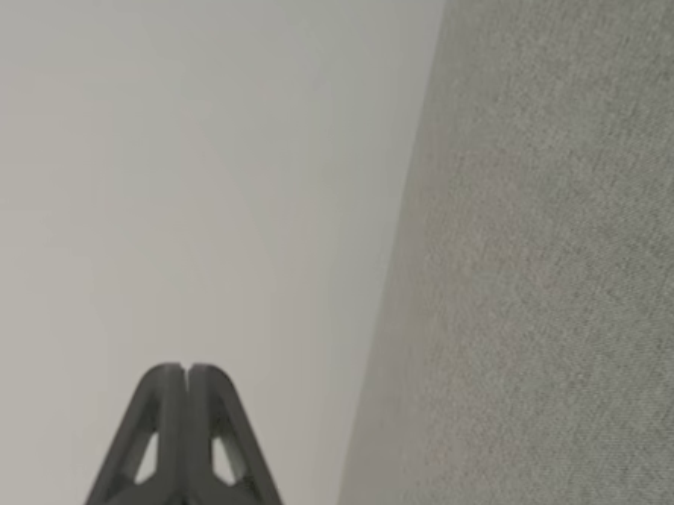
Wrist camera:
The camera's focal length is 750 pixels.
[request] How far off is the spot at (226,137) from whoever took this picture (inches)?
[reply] About 24.0 inches.
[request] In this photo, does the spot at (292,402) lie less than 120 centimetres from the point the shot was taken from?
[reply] Yes.
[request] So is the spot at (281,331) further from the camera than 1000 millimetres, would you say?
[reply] No.
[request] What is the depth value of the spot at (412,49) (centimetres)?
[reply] About 62.8 centimetres.
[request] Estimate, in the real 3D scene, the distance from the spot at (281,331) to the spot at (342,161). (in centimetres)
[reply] About 15.9 centimetres.
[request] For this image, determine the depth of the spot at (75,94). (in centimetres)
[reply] About 56.3 centimetres.
